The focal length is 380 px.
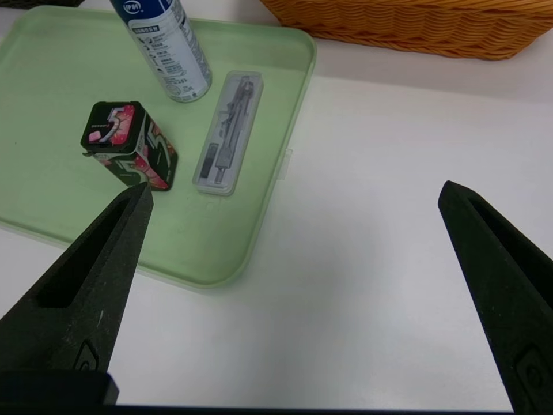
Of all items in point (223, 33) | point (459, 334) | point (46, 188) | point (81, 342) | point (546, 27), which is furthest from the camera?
point (223, 33)

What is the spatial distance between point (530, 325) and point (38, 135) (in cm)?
44.4

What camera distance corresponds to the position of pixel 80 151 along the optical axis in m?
0.368

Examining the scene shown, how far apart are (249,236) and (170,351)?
0.356 ft

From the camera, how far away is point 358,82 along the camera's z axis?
35.2cm

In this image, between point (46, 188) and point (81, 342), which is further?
point (46, 188)

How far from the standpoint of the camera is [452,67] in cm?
34.3

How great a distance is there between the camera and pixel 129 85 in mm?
391

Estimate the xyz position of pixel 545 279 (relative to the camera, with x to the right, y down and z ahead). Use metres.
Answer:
(0.057, 0.015, 0.080)

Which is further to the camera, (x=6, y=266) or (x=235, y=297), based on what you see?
(x=6, y=266)

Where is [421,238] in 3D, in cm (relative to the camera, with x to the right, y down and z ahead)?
(11.0, 2.4, 28.8)

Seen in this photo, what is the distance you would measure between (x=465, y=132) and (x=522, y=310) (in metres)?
0.277

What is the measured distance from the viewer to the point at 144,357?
28.4 centimetres

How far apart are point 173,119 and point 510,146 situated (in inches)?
11.73

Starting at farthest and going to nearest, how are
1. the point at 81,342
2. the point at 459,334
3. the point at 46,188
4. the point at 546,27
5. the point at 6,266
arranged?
1. the point at 46,188
2. the point at 6,266
3. the point at 546,27
4. the point at 459,334
5. the point at 81,342

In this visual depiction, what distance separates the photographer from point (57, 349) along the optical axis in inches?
2.48

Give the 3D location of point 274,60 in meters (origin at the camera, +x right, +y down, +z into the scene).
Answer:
(-0.002, -0.147, 0.374)

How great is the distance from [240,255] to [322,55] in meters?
0.214

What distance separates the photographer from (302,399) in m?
0.258

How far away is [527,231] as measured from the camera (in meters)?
0.280

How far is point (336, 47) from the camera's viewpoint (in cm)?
37.1

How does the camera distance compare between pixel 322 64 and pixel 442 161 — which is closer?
pixel 442 161

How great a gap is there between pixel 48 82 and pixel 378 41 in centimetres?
35.9
